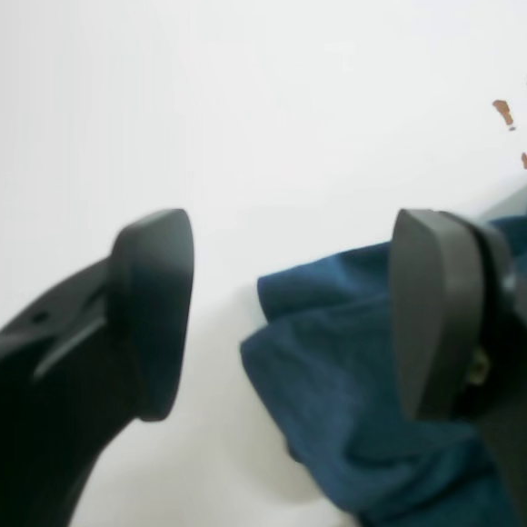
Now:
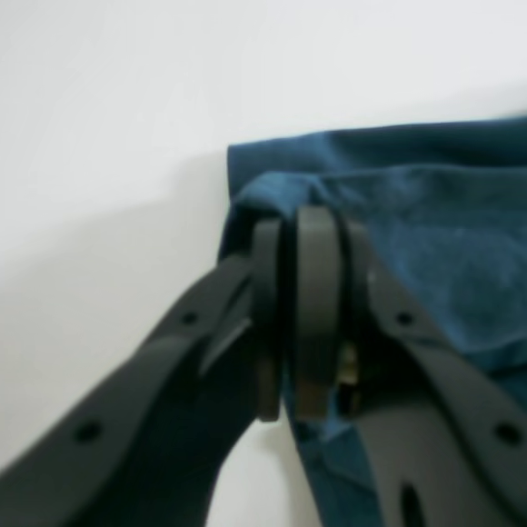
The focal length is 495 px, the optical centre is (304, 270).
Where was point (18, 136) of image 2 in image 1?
out of view
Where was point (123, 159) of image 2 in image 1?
[62, 193]
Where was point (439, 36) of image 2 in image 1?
[261, 30]
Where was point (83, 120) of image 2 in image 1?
[30, 171]
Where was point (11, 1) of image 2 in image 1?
out of view
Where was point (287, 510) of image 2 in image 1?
[254, 476]
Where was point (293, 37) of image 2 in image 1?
[157, 65]
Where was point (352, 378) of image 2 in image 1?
on the gripper
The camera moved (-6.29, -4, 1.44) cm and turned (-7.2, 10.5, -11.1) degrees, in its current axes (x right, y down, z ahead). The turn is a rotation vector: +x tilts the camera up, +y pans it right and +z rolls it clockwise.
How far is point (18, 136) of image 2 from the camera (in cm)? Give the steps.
In image 1: out of view, so can't triangulate
Estimated depth ≈ 15.7 cm
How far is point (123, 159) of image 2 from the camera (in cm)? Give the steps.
In image 1: (62, 193)
Lens distortion: small
With the camera's turn undone = (62, 193) rotated by (7.2, -10.5, 11.1) degrees = (-44, 52)
Parallax in x = -44 − 123 = -167 px
Pixels from centre = -44 − 304 = -348 px
Depth = (focal length × move right − pixels from centre × move ahead) ÷ parallax = (495 × (-6.29) − (-348) × 1.44) ÷ (-167) = (-3113.55 − (-501.12)) ÷ (-167) = -2612.43 ÷ (-167) = 15.6 cm
